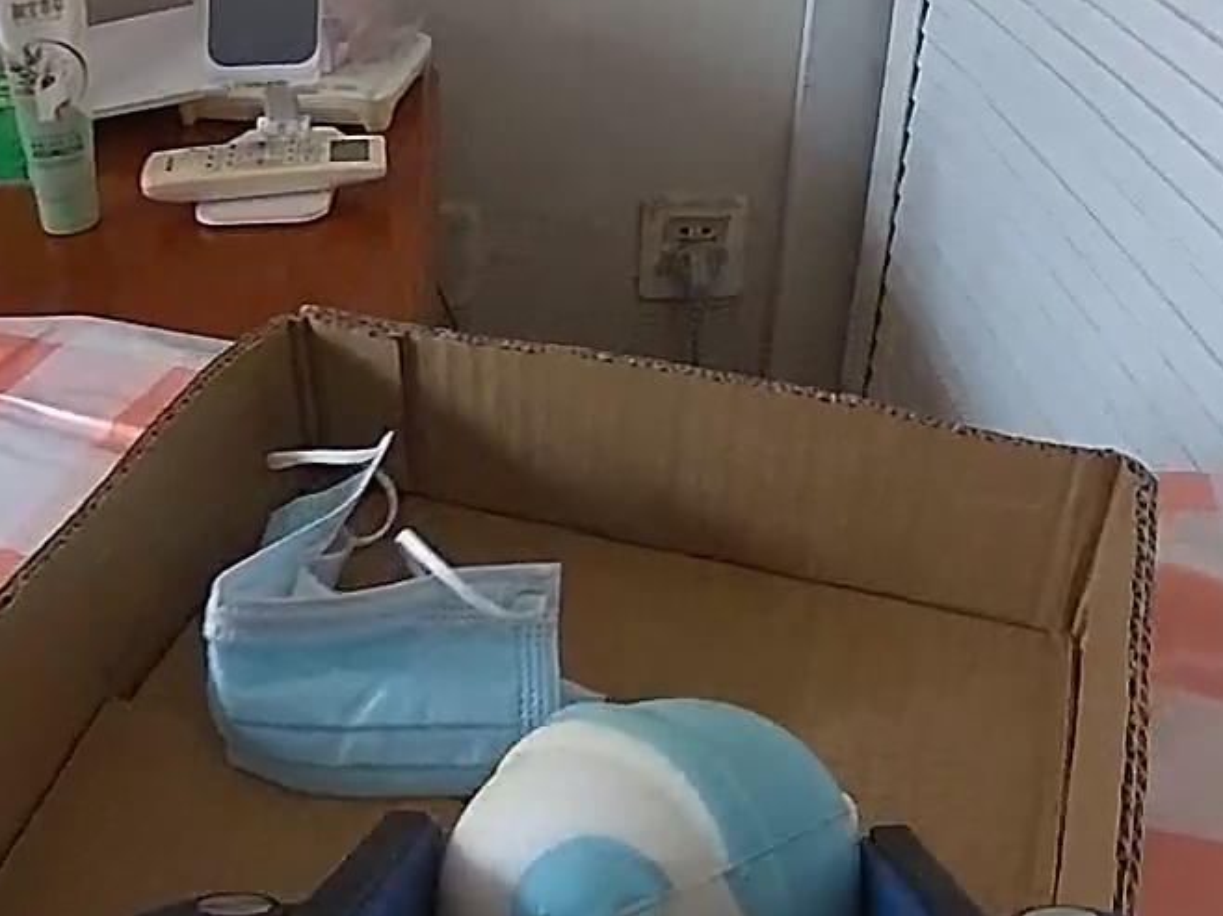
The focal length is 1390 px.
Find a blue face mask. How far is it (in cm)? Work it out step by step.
Pixel: (342, 693)
Endpoints: (204, 646), (558, 600)
Size in the image = sqrt((558 - 204)**2 + (646 - 600)**2) = 357 px
Real size ~ 8.6 cm
Distance = focal length * real size / size in the image = 1390 * 8.6 / 357 = 33.5 cm
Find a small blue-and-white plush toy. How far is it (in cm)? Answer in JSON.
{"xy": [653, 877], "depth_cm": 11.7}
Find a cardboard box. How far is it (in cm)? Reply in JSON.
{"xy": [932, 601], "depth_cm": 39.9}
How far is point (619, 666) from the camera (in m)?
0.378
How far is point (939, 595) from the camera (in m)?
0.397
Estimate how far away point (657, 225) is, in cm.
107.6
